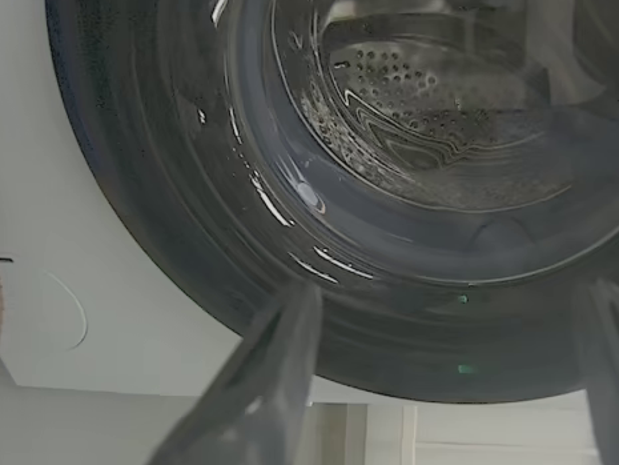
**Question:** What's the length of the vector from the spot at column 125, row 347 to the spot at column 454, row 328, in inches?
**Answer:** ~12.4 in

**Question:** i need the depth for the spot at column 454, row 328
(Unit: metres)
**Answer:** ~0.499 m

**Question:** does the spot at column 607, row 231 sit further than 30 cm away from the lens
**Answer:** yep

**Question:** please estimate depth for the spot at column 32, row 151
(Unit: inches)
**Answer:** ~21.3 in

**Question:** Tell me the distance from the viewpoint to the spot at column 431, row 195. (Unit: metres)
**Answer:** ~0.515 m

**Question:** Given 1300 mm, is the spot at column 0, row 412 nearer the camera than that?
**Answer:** yep

